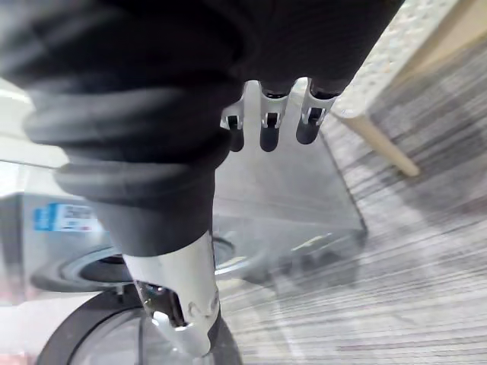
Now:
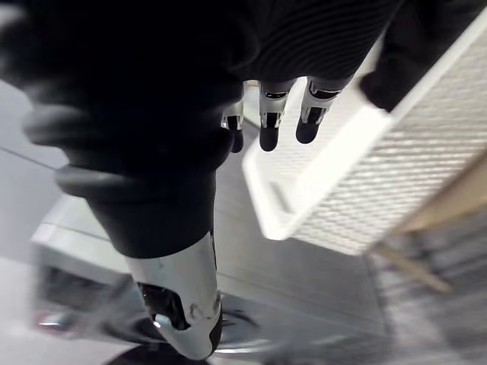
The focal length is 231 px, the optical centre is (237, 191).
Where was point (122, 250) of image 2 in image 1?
on the gripper
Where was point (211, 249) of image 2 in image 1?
on the gripper
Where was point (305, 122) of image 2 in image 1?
on the gripper
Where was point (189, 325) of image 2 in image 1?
on the gripper
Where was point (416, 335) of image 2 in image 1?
[394, 223]
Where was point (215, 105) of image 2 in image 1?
on the gripper
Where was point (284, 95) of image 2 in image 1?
on the gripper
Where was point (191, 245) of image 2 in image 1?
on the gripper
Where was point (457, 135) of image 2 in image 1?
out of view
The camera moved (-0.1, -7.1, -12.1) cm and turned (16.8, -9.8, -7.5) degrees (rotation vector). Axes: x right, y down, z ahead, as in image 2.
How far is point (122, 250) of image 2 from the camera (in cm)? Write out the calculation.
Match in image 1: it moves with the camera, so can't triangulate
Estimated depth ≈ 7.1 cm
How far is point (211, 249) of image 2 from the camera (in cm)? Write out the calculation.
Match in image 1: it moves with the camera, so can't triangulate
Estimated depth ≈ 8.5 cm
